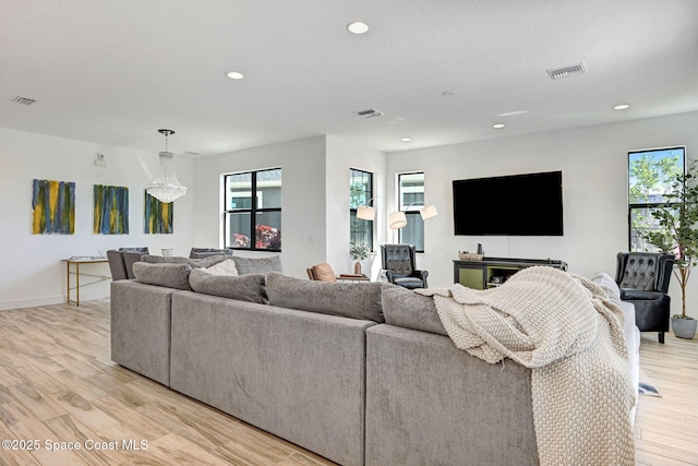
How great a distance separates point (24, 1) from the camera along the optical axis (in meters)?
2.59

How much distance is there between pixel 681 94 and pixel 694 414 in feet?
11.0

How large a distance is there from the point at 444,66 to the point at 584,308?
2.66 metres

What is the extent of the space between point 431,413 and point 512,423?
319 millimetres

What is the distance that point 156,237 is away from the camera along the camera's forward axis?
7.55m

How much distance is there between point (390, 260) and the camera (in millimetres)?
6535

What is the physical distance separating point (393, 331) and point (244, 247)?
6.02 meters

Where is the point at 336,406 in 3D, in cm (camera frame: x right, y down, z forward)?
(-6, 83, 198)

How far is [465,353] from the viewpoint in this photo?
1.62 m

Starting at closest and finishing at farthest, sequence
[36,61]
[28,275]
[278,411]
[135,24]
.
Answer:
[278,411], [135,24], [36,61], [28,275]

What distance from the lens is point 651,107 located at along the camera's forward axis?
4762mm

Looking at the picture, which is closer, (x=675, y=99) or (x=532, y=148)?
(x=675, y=99)

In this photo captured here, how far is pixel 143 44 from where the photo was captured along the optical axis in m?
3.15

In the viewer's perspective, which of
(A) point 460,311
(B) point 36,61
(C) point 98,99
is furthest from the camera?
(C) point 98,99

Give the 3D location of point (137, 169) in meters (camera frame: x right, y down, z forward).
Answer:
(-3.70, -1.11, 7.29)

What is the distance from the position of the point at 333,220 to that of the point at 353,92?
2387 mm

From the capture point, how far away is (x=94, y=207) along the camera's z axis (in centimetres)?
674

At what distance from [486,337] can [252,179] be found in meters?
6.43

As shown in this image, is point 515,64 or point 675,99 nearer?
point 515,64

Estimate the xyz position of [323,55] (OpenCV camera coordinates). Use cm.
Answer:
(-21, -144, 336)

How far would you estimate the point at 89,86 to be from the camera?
409 cm

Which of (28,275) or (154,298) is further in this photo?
(28,275)

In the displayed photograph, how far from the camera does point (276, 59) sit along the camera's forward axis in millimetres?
3451
